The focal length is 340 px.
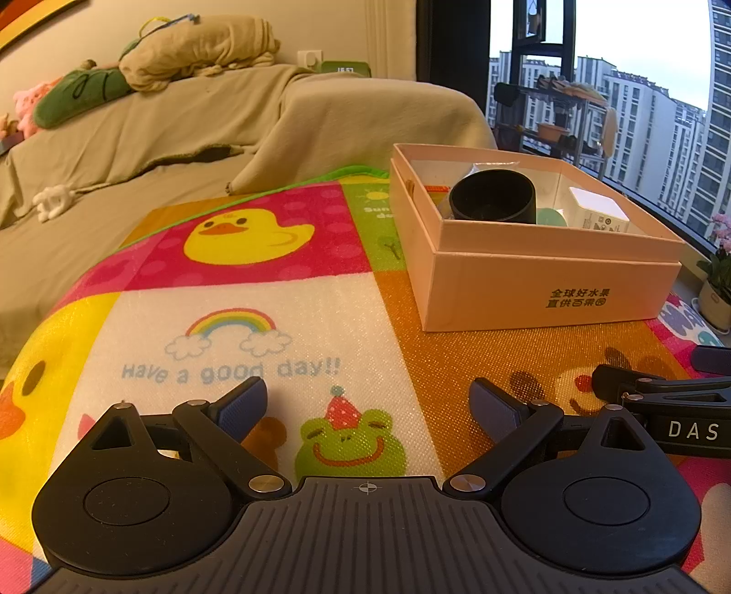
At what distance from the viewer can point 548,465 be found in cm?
6.1

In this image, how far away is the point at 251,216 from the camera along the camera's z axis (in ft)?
1.072

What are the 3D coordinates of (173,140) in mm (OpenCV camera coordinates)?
(-551, -468, 796)

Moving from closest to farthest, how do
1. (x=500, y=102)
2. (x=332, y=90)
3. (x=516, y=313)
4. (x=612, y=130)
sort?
(x=516, y=313) < (x=332, y=90) < (x=612, y=130) < (x=500, y=102)

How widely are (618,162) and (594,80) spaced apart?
61.6cm

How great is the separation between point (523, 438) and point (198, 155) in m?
1.017

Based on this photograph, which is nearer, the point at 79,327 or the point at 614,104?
the point at 79,327

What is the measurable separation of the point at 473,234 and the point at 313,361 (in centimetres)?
10.3

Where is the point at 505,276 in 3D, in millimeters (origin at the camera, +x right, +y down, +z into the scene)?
(73, -14, 169)

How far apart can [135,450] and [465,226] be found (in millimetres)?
154

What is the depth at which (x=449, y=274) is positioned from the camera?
16.7cm

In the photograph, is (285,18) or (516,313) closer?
(516,313)

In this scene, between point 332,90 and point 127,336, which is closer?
point 127,336

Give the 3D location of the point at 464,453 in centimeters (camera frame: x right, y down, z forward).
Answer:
(4.2, 6.4, 13.2)

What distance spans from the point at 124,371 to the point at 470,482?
0.613 ft

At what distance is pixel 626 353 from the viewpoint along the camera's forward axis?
0.571ft

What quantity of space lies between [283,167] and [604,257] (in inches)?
14.44

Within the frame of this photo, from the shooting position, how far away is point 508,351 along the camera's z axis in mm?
180

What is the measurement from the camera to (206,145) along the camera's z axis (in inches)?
32.25

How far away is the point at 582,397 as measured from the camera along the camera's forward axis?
0.494 ft

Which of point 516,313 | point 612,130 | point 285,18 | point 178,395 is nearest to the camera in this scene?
point 178,395

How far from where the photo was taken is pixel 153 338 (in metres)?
0.181

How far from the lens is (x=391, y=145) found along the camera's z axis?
0.408 meters
